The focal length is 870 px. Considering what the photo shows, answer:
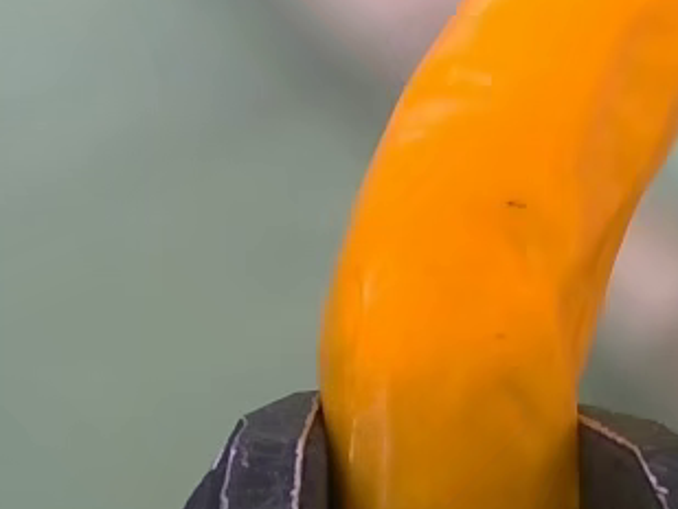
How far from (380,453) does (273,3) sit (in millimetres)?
208

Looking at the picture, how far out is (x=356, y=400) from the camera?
3.19 inches

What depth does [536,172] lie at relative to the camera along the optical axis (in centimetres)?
9.0

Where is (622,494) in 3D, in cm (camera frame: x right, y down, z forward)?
(2.6, 2.2, 7.6)

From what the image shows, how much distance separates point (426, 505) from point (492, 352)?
1.5cm

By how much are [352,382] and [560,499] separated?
0.078 feet

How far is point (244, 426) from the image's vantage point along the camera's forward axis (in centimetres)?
8.2

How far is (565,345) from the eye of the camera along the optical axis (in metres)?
0.086

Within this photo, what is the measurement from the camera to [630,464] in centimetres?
7.6

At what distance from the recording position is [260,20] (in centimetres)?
25.9

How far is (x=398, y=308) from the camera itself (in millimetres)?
83

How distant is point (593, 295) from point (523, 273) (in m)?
0.013

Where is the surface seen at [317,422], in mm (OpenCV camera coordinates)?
(-2, 17, 85)

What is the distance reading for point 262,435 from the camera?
7.9cm

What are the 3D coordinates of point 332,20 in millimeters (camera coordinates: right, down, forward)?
(-1, -68, 260)

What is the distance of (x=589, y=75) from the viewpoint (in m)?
0.096
